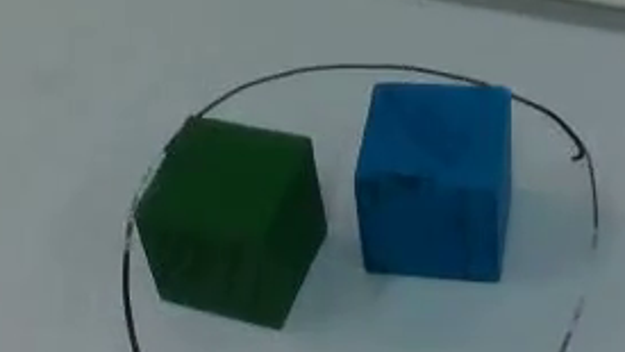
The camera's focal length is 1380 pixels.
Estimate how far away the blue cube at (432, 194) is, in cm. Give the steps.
Physical size ~ 6.8 cm
Endpoints: (432, 85), (432, 275)
Size in pixels = 275 - 85 = 190 px
Distance = focal length * physical size / size in pixels = 1380 * 6.8 / 190 = 49.4 cm
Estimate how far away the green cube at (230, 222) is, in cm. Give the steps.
Physical size ~ 6.7 cm
Endpoints: (208, 309), (255, 129)
Size in pixels = sqrt((255 - 208)**2 + (309 - 129)**2) = 186 px
Distance = focal length * physical size / size in pixels = 1380 * 6.7 / 186 = 49.7 cm
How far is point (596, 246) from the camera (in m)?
0.50
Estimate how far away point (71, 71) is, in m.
0.62
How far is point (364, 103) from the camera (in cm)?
57.2
